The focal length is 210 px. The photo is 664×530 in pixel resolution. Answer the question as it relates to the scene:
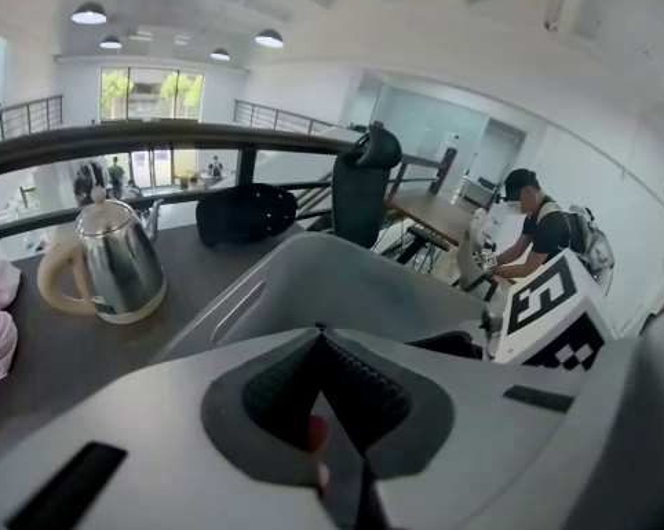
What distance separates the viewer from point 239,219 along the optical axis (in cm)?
54.8

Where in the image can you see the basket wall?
(329, 278)

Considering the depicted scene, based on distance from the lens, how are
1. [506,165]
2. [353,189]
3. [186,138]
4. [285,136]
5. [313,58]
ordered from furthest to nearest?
[506,165], [313,58], [353,189], [285,136], [186,138]

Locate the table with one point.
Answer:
[81,362]

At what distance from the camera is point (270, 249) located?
54.9 centimetres

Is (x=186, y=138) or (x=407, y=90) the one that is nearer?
(x=186, y=138)

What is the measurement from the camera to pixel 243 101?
4.736 metres

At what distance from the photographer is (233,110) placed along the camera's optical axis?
4.824 m

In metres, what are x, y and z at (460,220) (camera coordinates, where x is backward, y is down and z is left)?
(-1.391, -0.295, -0.958)

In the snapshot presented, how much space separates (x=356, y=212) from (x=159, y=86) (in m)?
7.080

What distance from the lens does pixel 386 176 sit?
3.187ft

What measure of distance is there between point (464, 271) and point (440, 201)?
0.804 m

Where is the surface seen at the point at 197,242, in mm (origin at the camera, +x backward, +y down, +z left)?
(-477, -47, 348)

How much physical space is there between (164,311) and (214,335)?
283mm

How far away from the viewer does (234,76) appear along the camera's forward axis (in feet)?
13.368

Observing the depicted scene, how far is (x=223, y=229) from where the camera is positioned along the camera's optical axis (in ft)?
1.694

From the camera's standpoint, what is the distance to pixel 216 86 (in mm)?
4037

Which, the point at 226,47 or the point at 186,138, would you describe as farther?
the point at 226,47

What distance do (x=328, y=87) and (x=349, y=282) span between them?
474.2 centimetres
